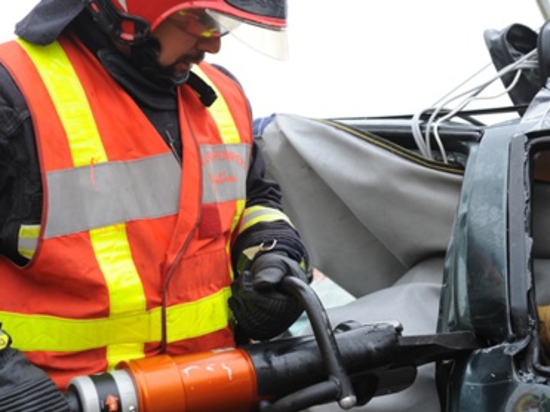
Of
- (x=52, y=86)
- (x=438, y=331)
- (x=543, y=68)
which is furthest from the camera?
(x=543, y=68)

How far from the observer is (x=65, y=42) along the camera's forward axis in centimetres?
248

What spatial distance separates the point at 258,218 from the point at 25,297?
687 millimetres

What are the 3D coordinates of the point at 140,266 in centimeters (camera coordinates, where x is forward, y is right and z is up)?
(234, -28, -13)

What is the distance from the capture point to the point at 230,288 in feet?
8.48

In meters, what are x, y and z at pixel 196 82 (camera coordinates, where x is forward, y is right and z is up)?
(2.65, -0.19, 0.30)

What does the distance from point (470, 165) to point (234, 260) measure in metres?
0.62

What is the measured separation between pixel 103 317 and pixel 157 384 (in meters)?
0.19

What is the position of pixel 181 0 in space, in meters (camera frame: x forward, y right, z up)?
(2.44, -0.21, 0.45)

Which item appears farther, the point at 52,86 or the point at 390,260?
the point at 390,260

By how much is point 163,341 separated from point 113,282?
0.20m

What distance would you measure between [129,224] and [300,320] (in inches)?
53.2

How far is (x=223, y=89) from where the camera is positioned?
284 centimetres

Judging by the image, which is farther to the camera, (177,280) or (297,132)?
(297,132)

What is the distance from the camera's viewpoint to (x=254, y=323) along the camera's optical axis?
2546 millimetres

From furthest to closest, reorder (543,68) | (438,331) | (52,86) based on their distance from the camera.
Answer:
(543,68), (438,331), (52,86)

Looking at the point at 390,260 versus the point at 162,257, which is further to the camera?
the point at 390,260

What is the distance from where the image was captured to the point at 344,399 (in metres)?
2.22

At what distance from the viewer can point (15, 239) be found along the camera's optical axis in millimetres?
2252

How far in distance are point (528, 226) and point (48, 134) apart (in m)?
1.10

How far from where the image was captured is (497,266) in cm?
252

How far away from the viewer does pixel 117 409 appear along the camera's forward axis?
215 centimetres

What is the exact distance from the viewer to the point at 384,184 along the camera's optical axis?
321 centimetres
